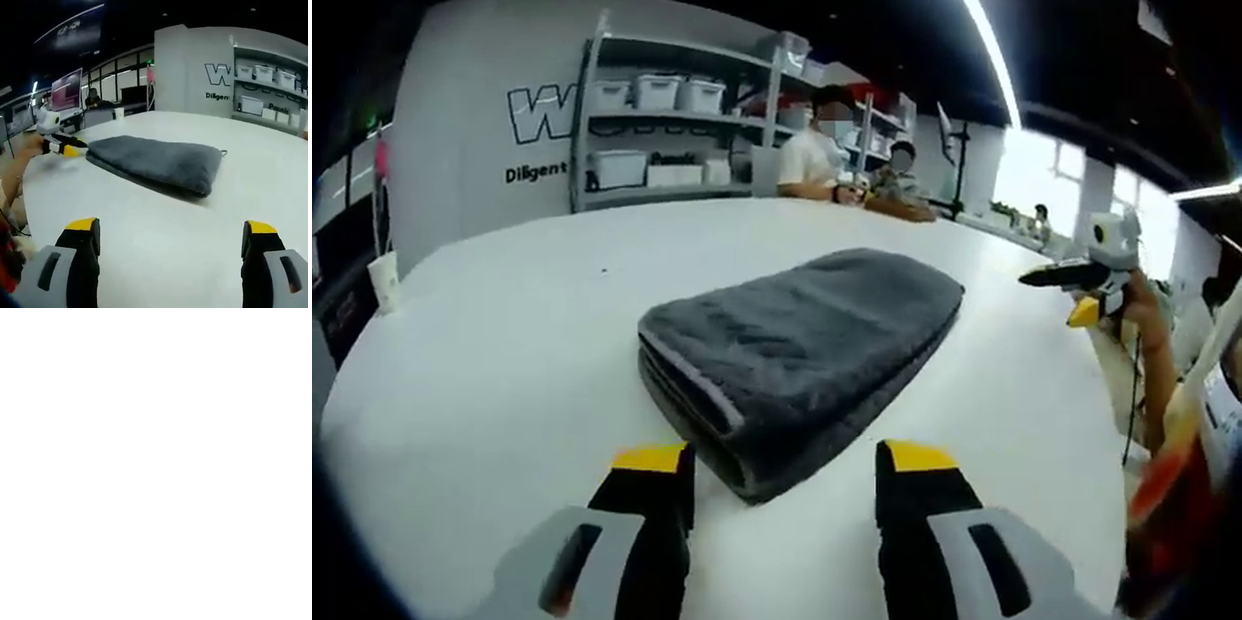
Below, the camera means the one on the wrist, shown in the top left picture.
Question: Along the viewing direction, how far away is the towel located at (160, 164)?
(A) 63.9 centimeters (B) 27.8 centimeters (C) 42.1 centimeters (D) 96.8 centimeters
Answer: (B)

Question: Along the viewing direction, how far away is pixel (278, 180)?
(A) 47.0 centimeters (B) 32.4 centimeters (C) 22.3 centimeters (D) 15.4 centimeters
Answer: (C)

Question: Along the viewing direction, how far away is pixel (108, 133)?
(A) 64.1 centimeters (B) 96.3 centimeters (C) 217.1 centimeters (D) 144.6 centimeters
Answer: (A)

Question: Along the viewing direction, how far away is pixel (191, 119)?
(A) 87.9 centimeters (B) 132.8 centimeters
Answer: (A)

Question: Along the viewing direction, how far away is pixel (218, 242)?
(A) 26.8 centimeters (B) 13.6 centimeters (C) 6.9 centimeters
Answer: (B)

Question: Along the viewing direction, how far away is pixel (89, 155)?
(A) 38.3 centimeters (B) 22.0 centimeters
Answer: (A)

